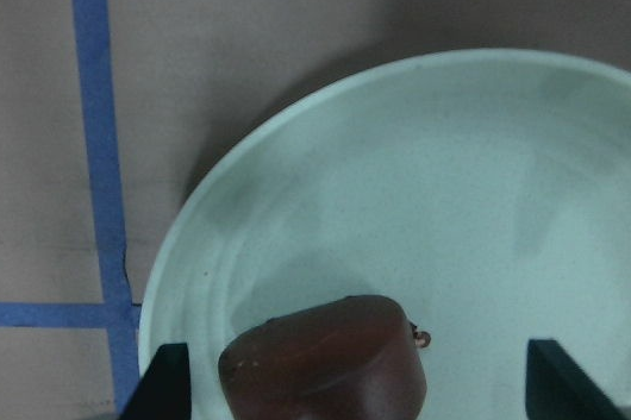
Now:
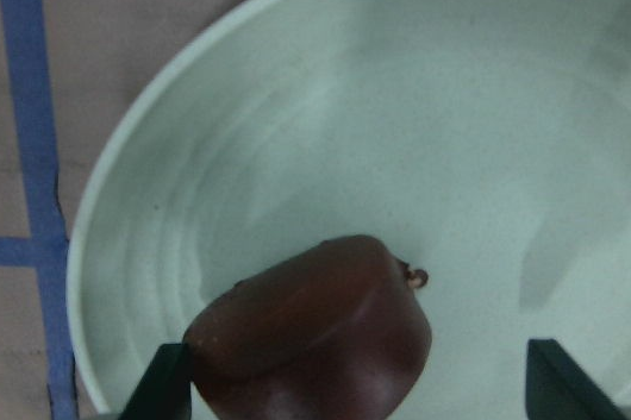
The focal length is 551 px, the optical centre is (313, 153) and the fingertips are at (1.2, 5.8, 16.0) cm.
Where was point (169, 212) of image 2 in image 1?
[216, 277]
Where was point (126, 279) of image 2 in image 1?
[183, 334]
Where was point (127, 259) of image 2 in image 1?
[184, 318]
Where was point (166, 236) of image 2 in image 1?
[213, 297]
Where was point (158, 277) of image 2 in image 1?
[208, 332]
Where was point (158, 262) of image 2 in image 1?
[208, 319]
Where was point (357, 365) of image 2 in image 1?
[374, 400]
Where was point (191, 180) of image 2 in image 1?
[232, 250]
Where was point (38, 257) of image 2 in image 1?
[109, 319]
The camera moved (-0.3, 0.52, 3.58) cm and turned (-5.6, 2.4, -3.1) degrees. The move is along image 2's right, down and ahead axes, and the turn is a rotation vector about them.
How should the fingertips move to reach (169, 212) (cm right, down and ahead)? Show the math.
Match in image 1: (216, 277)
Lens distortion: small
Without the rotation = (216, 277) rotated by (5.6, -2.4, 3.1) degrees = (189, 216)
Disparity in x = 189 - 169 = 20 px
Pixels from centre = 189 - 313 = -124 px
Depth = (focal length · move right - pixels from centre · move ahead) / disparity = (551 · (-0.3) - (-124) · 3.58) / 20 = (-165.3 - (-443.92)) / 20 = 278.62 / 20 = 13.9 cm
Right of the camera = (x - centre x) · depth / focal length = (169 - 313) · 13.9 / 551 = -3.6 cm
Down from the camera = (y - centre y) · depth / focal length = (212 - 153) · 13.9 / 551 = 1.5 cm
Offset = (right, down, depth) - fingertips = (-3.6, 1.5, 13.9) - (1.2, 5.8, 16.0) = (-4.8, -4.3, -2.1) cm
Is that point where the fingertips would close? no
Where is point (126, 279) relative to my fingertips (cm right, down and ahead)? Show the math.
Match in image 1: (183, 334)
Lens distortion: small
Without the rotation = (183, 334) rotated by (5.6, -2.4, 3.1) degrees = (154, 270)
Disparity in x = 154 - 126 = 28 px
Pixels from centre = 154 - 313 = -159 px
Depth = (focal length · move right - pixels from centre · move ahead) / disparity = (551 · (-0.3) - (-159) · 3.58) / 28 = (-165.3 - (-569.22)) / 28 = 403.92 / 28 = 14.4 cm
Right of the camera = (x - centre x) · depth / focal length = (126 - 313) · 14.4 / 551 = -4.9 cm
Down from the camera = (y - centre y) · depth / focal length = (279 - 153) · 14.4 / 551 = 3.3 cm
Offset = (right, down, depth) - fingertips = (-4.9, 3.3, 14.4) - (1.2, 5.8, 16.0) = (-6.1, -2.5, -1.6) cm
Is that point where the fingertips would close? no
